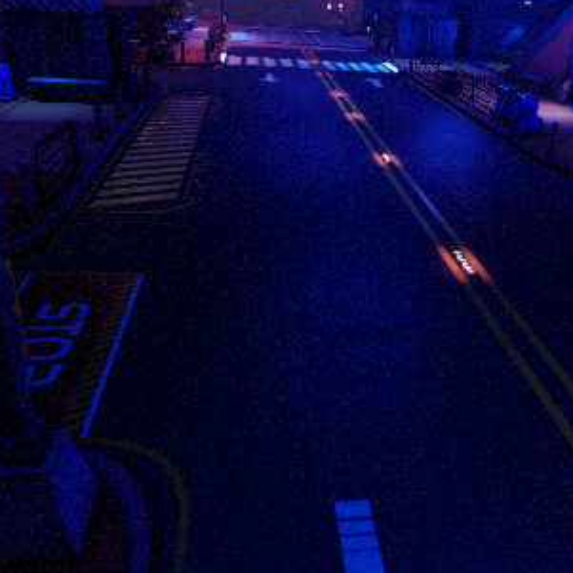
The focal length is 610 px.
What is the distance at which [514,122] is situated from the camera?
21.3 metres

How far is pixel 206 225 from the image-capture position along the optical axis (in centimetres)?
1285

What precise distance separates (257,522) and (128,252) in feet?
22.4

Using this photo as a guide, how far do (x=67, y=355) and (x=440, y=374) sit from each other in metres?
5.02

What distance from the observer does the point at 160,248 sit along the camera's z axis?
38.5 feet

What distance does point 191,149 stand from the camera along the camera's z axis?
59.8 feet

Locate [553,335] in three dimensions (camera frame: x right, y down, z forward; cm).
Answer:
(417, 77, 909)

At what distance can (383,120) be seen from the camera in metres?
23.2

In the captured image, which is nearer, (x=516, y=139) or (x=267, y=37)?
(x=516, y=139)

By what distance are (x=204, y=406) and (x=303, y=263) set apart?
173 inches

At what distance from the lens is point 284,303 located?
9886 millimetres

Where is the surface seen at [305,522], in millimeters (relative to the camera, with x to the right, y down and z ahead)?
(211, 2285, 5919)

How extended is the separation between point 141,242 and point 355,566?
8.03 m

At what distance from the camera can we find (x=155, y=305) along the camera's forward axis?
32.0 ft

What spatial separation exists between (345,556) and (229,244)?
24.3ft

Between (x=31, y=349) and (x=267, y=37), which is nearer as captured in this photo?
(x=31, y=349)

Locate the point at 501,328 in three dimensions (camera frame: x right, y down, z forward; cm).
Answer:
(341, 66, 928)

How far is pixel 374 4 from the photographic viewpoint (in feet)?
202

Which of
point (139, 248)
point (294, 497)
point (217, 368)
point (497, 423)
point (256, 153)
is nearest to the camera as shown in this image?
point (294, 497)

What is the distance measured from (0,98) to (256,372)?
60.1 ft

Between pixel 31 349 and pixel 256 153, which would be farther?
pixel 256 153

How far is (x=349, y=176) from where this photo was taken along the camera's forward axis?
16430 millimetres

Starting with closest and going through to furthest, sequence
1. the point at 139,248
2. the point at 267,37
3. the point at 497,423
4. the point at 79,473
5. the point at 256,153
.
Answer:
the point at 79,473, the point at 497,423, the point at 139,248, the point at 256,153, the point at 267,37
